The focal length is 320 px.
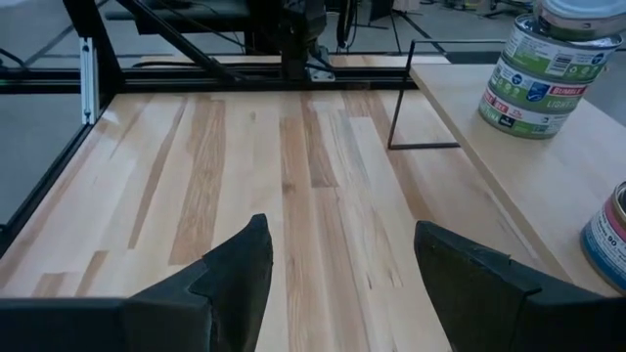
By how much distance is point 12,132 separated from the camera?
1.722 ft

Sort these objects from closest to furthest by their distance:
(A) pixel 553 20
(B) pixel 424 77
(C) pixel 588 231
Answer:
1. (C) pixel 588 231
2. (A) pixel 553 20
3. (B) pixel 424 77

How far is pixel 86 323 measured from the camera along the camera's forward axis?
0.03 m

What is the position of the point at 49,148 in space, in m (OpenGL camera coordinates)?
(-0.431, 0.050, -0.501)

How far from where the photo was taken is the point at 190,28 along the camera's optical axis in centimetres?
84.1

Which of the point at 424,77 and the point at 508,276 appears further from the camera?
the point at 424,77

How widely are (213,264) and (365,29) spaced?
381.6cm

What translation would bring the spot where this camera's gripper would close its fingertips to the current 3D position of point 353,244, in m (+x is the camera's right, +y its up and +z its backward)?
(0.033, -0.064, -0.286)

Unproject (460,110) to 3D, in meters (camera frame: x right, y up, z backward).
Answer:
(0.161, 0.078, -0.359)

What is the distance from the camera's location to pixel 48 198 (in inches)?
16.73

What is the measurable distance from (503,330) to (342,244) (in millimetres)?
335

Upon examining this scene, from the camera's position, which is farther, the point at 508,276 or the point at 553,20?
the point at 553,20

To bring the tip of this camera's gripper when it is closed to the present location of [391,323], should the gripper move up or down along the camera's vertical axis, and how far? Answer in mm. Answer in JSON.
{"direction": "down", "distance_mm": 131}

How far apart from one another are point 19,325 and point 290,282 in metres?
0.34

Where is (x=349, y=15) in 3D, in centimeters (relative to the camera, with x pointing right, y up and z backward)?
(13.1, 68.9, -132.3)

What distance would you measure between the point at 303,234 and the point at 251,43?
0.70 m

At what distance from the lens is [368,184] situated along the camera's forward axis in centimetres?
47.8

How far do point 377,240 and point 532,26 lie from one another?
10.76 inches

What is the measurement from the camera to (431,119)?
0.62 m

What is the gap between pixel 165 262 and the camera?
0.36 metres

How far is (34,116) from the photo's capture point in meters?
0.56

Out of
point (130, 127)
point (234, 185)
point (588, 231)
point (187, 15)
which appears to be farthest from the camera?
point (187, 15)

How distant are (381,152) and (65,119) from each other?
566 mm

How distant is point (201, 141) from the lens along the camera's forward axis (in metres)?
0.53

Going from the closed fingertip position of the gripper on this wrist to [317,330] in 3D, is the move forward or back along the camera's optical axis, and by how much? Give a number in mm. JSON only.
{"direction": "forward", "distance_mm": 209}

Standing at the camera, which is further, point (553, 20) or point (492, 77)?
point (492, 77)

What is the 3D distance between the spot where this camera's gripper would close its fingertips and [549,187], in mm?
251
